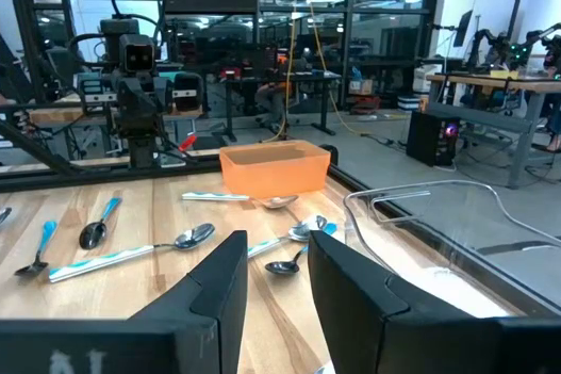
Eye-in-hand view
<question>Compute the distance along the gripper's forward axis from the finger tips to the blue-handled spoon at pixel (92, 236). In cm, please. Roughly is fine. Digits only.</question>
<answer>33</answer>
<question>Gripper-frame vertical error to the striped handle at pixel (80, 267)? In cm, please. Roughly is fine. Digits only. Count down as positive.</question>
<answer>17</answer>
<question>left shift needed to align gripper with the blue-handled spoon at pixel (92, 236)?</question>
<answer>Yes</answer>
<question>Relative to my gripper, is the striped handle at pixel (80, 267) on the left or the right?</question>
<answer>left</answer>
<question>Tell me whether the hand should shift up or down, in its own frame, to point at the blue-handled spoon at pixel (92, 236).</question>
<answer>down</answer>
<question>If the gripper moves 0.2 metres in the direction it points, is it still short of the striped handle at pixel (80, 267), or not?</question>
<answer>Yes</answer>
